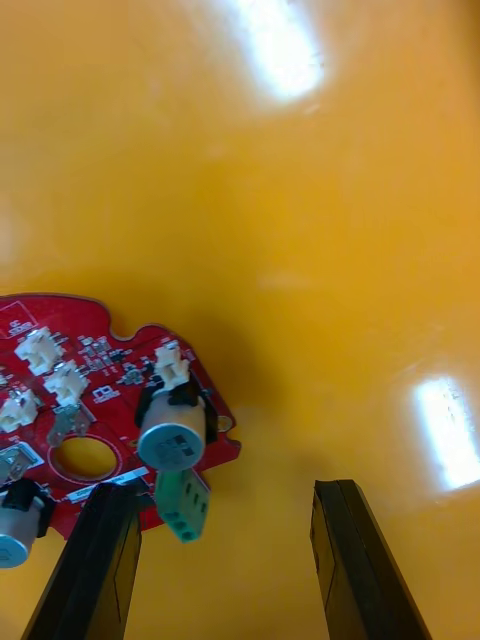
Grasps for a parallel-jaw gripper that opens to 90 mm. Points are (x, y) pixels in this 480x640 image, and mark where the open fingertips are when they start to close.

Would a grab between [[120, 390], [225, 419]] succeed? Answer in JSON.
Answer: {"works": true}

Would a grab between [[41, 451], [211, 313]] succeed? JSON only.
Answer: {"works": false, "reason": "slips"}

